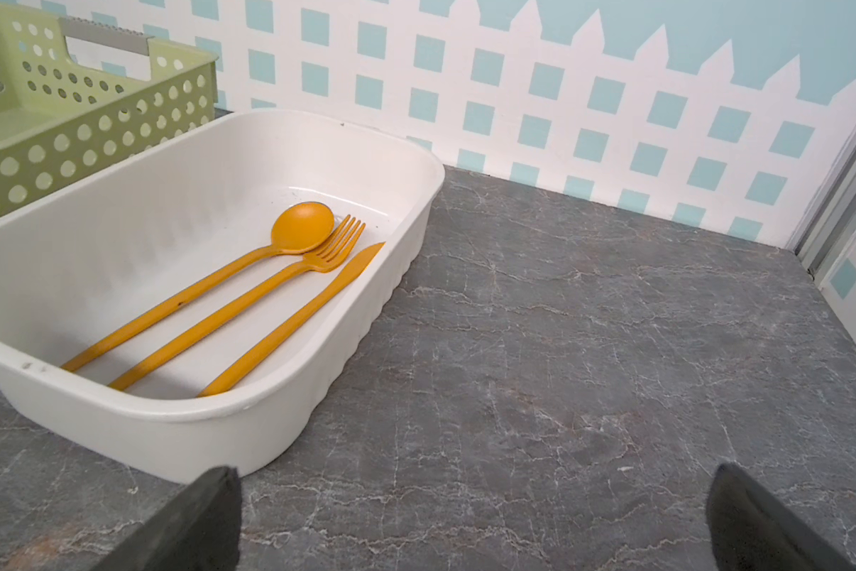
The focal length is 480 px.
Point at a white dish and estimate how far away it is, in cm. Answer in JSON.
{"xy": [75, 262], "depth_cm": 24.7}
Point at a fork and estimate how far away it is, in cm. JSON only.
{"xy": [340, 244], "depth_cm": 33.7}
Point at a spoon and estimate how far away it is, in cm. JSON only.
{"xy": [302, 226], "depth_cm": 33.0}
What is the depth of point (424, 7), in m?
0.463
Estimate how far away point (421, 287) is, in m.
0.328
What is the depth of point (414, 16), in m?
0.468
